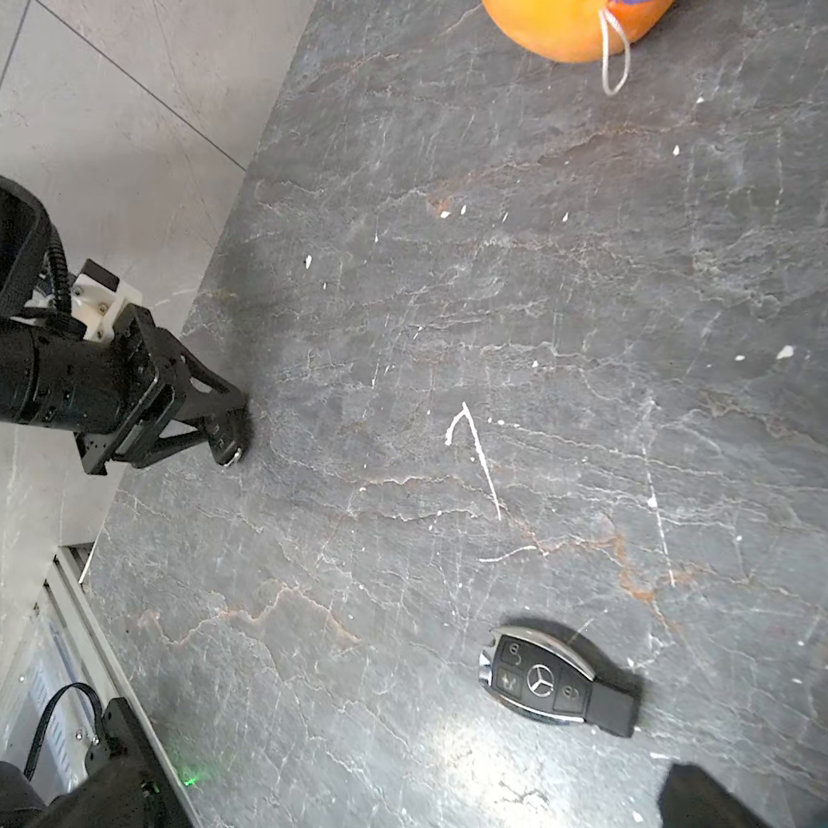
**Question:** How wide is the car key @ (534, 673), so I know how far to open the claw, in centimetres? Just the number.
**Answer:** 3.4

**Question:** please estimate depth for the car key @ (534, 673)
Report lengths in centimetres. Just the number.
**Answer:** 24.9

